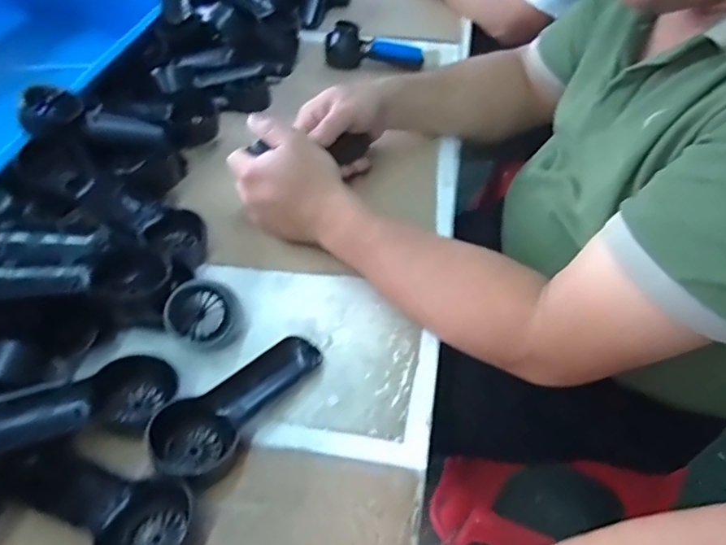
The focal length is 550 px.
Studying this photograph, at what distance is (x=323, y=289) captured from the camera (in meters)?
0.53

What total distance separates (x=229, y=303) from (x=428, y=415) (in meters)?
0.19

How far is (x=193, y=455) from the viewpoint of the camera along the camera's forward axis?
0.41m

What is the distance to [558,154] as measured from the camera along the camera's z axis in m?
0.58

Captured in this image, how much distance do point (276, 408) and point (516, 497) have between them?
0.88 metres

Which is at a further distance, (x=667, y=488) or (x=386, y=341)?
(x=667, y=488)

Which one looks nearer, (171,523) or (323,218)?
(171,523)

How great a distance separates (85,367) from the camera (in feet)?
1.51

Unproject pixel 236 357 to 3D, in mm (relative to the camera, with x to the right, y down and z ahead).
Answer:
(-108, 73, 478)

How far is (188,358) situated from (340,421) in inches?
5.50

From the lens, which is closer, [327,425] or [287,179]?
[327,425]

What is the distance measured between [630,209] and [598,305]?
0.08 metres

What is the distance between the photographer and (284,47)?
82.9cm

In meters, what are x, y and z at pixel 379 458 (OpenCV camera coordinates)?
(0.013, 0.142, 0.417)

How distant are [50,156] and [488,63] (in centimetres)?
50.4

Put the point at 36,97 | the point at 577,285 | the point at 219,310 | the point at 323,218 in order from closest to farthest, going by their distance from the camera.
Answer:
1. the point at 577,285
2. the point at 219,310
3. the point at 323,218
4. the point at 36,97

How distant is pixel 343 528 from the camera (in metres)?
0.38

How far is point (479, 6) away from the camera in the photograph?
96.6 centimetres

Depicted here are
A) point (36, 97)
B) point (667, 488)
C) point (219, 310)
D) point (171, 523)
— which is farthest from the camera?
point (667, 488)

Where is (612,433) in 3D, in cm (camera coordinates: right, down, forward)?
(29.6, 19.0, 63.7)

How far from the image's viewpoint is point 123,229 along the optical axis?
53.8 cm

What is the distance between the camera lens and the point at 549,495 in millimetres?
1129

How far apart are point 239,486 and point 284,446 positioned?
4.2 centimetres
